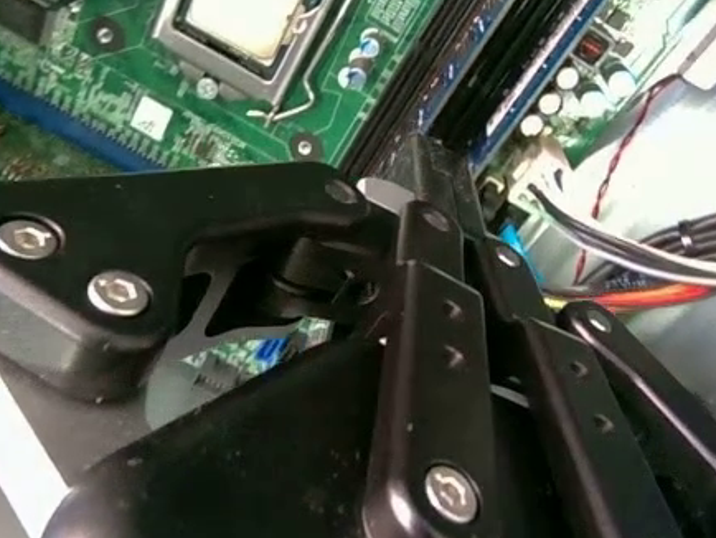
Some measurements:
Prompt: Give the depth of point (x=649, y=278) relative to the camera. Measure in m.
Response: 0.181 metres

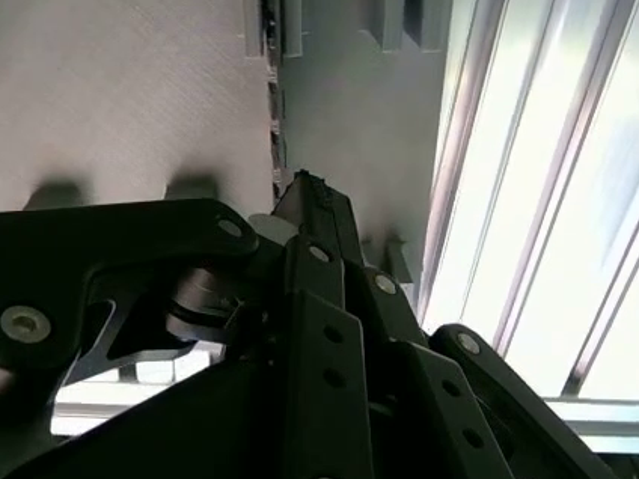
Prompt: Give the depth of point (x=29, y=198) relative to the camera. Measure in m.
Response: 0.198 metres

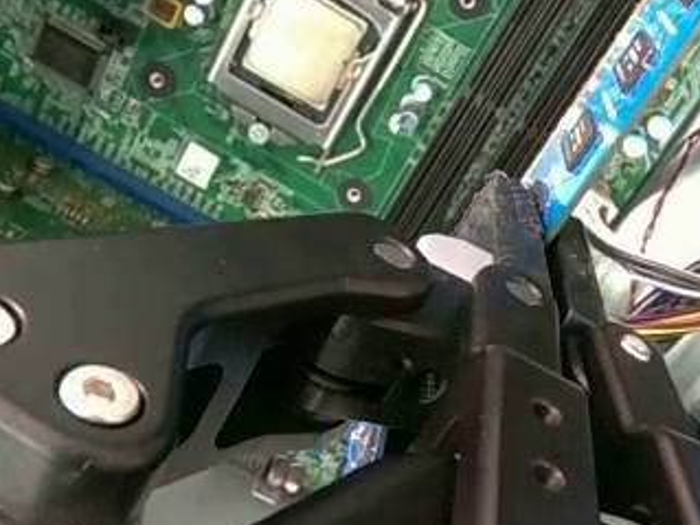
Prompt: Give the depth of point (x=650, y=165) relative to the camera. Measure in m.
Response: 0.279 metres

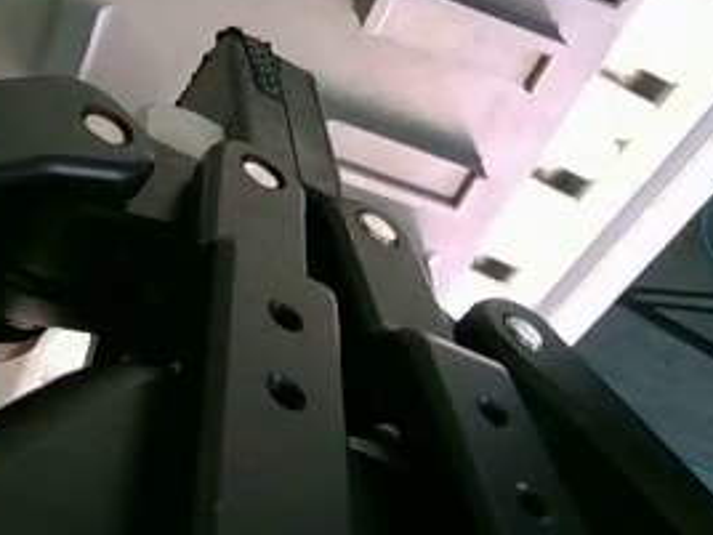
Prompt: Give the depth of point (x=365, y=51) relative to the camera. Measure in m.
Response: 0.311 metres

